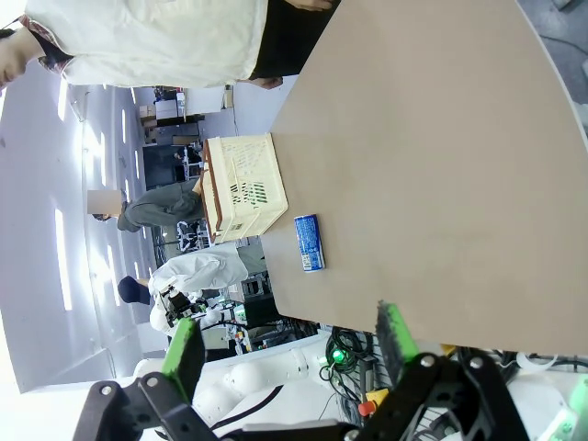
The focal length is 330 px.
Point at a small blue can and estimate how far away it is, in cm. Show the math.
Pixel: (309, 243)
Opposite edges: (305, 215), (314, 271)
Span in the image = √((314 - 305)² + (271 - 215)²) = 57 px
Actual span ≈ 13.6 cm
Distance from the camera = focal length · actual span / span in the image = 330 · 13.6 / 57 = 78.7 cm
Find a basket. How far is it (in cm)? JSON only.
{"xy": [244, 184], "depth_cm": 92.4}
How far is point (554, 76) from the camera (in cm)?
21.4
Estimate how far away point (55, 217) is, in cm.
281.6
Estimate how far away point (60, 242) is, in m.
2.83
